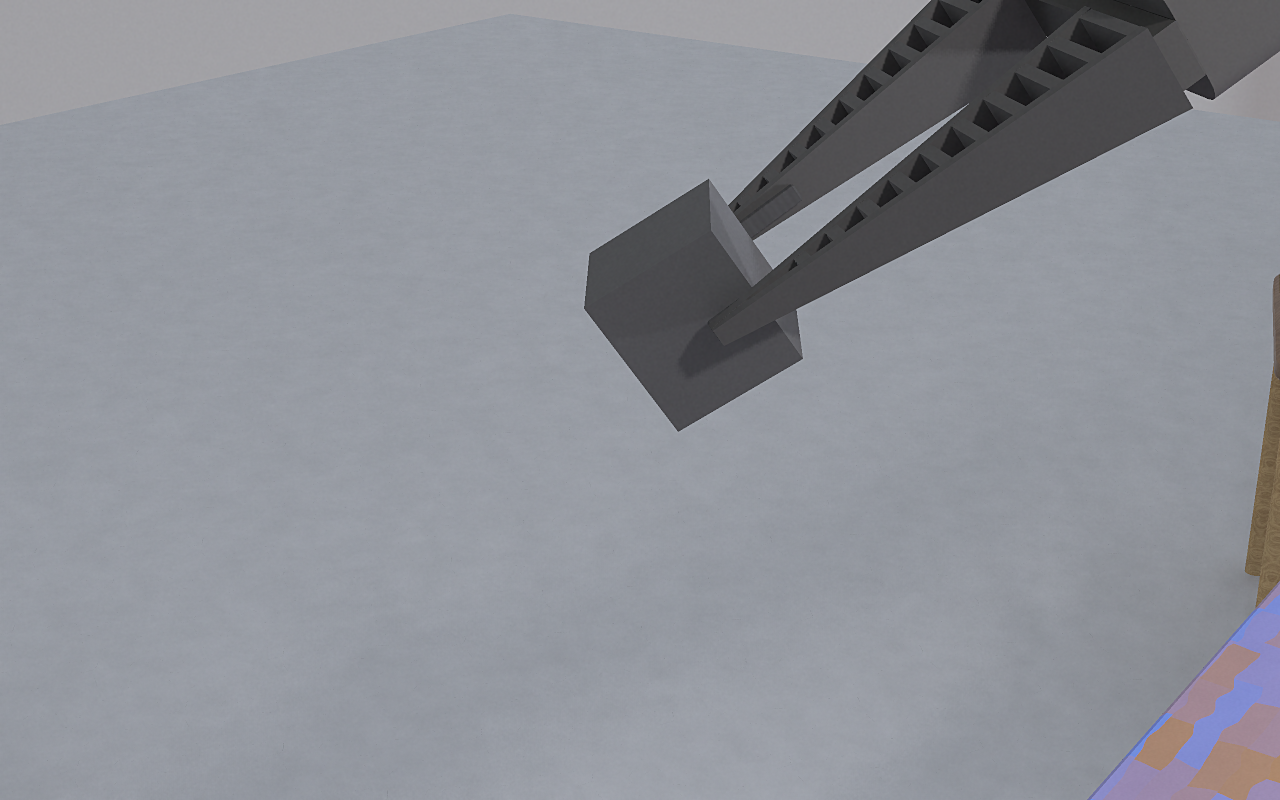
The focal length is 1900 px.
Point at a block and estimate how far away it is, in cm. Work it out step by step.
Location: (676, 301)
Edges: (637, 223), (743, 393)
Size in pixels = sqrt((743 - 637)^2 + (393 - 223)^2) = 200 px
Real size: about 4.2 cm
Distance = focal length * real size / size in pixels = 1900 * 4.2 / 200 = 39.9 cm
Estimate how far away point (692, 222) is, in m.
0.376
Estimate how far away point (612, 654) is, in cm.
254.1
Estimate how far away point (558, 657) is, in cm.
253.2
